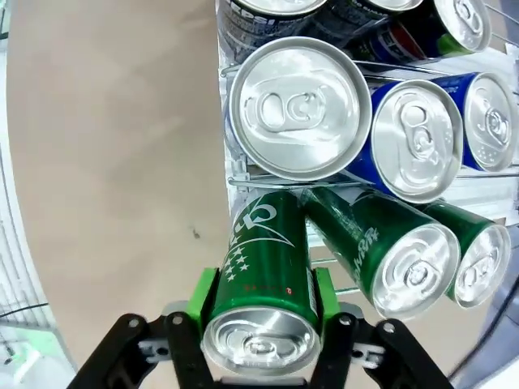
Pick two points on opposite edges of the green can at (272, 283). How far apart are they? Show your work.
Actual span ≈ 4.2 cm
Edge pixels: (218, 283), (314, 283)
Span in the image = 314 - 218 = 96 px
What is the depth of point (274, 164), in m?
0.101
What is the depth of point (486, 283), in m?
0.130
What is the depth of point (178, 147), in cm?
23.2
